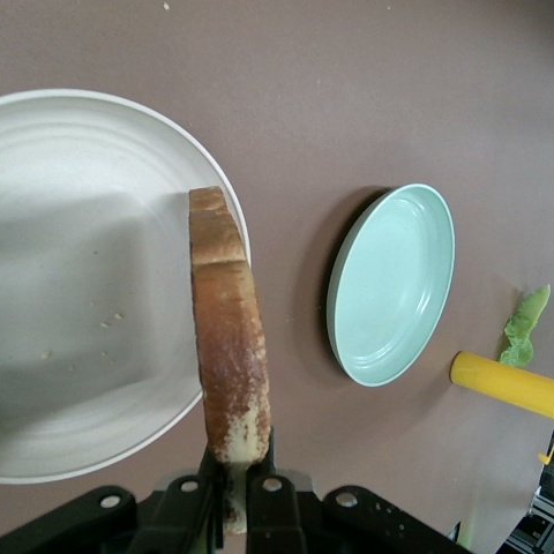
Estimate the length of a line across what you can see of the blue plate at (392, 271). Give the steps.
Actual size ≈ 19.7 cm
Opposite edges: (357, 381), (423, 184)
Apparent size = √((423 - 357)² + (381 - 184)²) = 208 px
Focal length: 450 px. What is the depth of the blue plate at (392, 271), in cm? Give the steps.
Depth = focal length · actual size / apparent size = 450 · 19.7 / 208 = 42.6 cm
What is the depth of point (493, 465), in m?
0.924
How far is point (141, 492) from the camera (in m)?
0.309
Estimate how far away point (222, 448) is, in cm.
12.2
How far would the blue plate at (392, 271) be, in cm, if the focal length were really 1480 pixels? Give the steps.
Depth = focal length · actual size / apparent size = 1480 · 19.7 / 208 = 140.2 cm
